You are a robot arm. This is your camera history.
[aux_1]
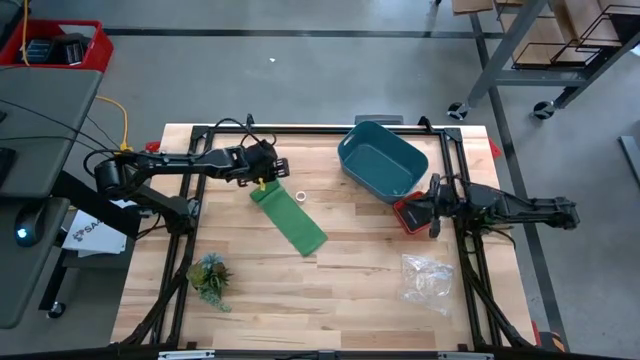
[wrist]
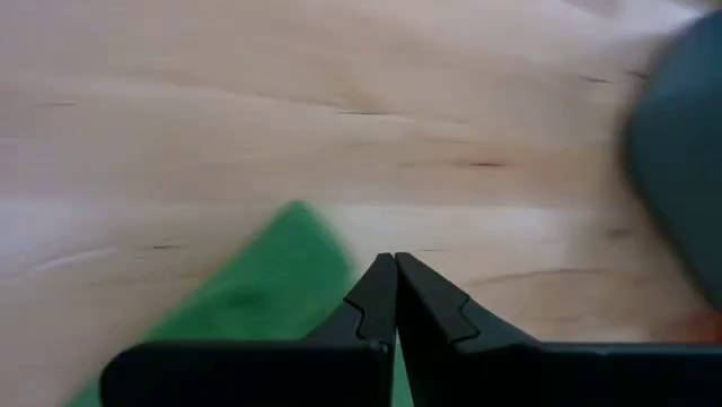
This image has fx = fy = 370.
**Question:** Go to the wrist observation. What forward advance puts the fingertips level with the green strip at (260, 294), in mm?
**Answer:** 38 mm

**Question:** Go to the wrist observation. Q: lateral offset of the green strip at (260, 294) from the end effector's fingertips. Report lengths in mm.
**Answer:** Left: 55 mm

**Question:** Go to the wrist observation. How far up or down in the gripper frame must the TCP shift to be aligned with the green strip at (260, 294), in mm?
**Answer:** Down: 34 mm

